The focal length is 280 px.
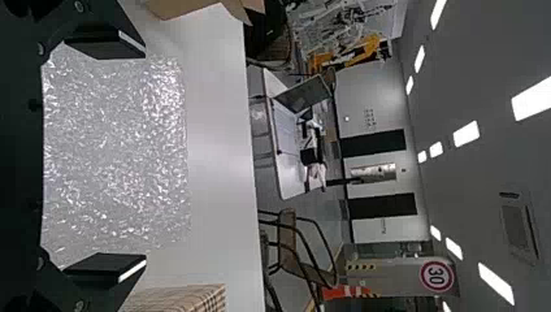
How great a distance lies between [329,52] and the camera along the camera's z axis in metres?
6.25

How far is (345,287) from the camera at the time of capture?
4433mm

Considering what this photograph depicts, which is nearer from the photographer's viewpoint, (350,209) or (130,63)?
(130,63)

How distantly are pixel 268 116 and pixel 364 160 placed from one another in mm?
8019

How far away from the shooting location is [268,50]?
5.308ft

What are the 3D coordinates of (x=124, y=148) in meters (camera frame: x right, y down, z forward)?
(-0.171, -0.006, 0.308)

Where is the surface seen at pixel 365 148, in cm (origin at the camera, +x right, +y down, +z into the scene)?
(262.6, -17.9, 863.4)

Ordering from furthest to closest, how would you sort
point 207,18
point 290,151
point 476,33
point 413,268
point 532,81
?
1. point 413,268
2. point 476,33
3. point 532,81
4. point 290,151
5. point 207,18

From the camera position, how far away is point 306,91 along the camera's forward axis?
132.5 centimetres

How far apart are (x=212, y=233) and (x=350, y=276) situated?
785.8 cm

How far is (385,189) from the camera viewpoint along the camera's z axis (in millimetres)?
8648

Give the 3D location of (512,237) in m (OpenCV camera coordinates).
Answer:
(2.933, 1.042, 3.526)

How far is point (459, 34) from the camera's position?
4.38m

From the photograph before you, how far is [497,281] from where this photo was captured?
4196mm

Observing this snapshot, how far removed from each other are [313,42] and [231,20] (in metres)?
4.91

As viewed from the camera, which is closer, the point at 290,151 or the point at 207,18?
the point at 207,18

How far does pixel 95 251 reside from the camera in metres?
0.27

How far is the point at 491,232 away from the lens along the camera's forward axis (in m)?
4.17

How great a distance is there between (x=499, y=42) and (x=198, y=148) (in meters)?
4.12

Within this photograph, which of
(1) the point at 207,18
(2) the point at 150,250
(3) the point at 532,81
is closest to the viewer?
(2) the point at 150,250

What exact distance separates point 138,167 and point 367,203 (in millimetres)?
9087

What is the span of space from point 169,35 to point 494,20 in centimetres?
423.2

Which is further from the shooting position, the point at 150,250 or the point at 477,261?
the point at 477,261
